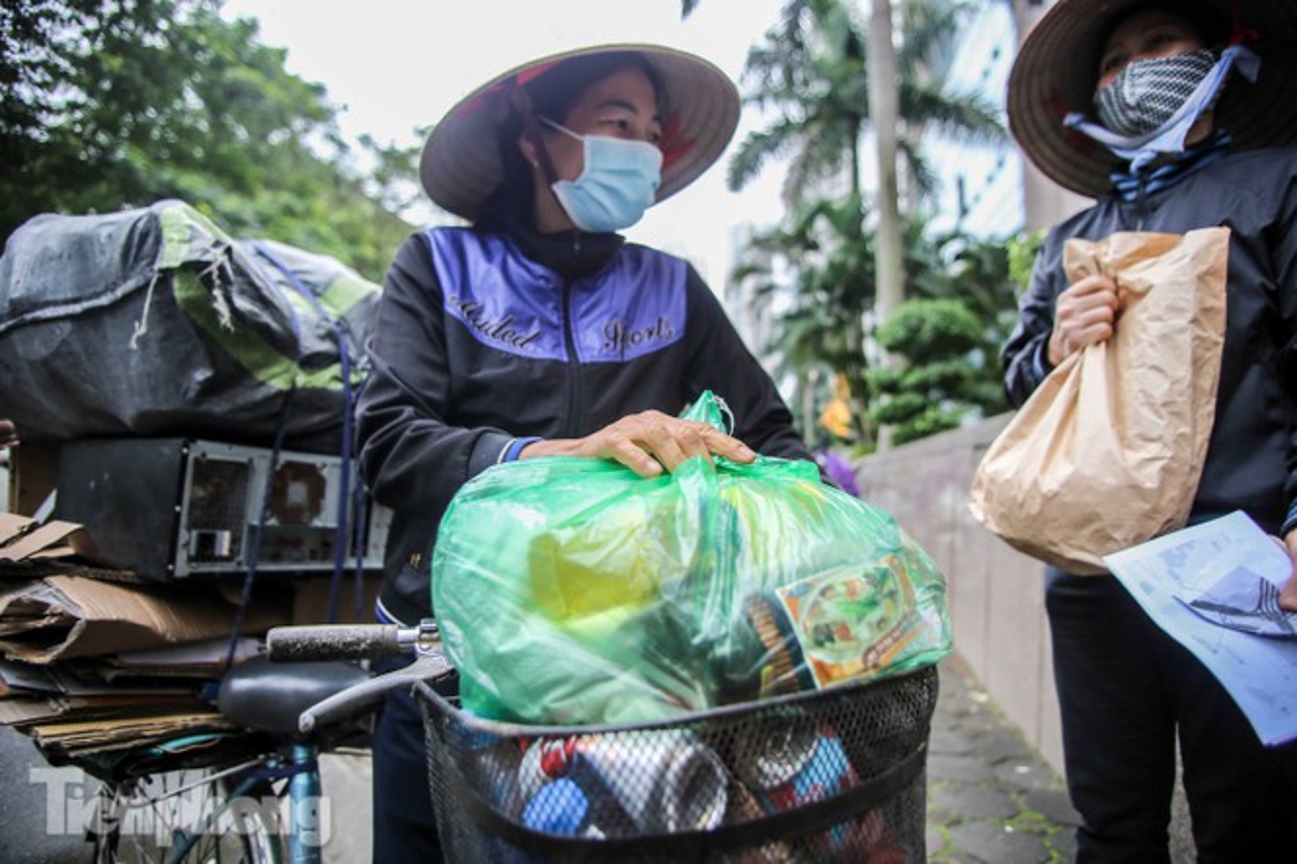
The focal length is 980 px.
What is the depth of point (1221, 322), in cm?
103.7
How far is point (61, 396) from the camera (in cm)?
123.6
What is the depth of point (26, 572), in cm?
114.5
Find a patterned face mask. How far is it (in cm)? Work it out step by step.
Pixel: (1151, 92)
Opposite edges: (1100, 119), (1214, 55)
Apparent span = sqrt((1214 - 1100)^2 + (119 - 55)^2) = 131 px
Actual span: about 15.9 cm
Distance from the camera = focal length * actual span / apparent span = 980 * 15.9 / 131 = 118.9 cm
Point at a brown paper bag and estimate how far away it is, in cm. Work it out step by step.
Pixel: (1118, 408)
Opposite edges: (1044, 560), (1204, 229)
Apparent span = sqrt((1204 - 1044)^2 + (560 - 229)^2) = 368 px
Actual span: about 39.8 cm
Distance from the camera = focal length * actual span / apparent span = 980 * 39.8 / 368 = 106.0 cm
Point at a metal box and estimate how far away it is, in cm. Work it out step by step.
Pixel: (215, 510)
Opposite edges: (59, 490), (387, 529)
Apparent span = sqrt((387 - 59)^2 + (529 - 490)^2) = 330 px
Actual span: about 41.6 cm
Distance from the camera = focal length * actual span / apparent span = 980 * 41.6 / 330 = 123.5 cm
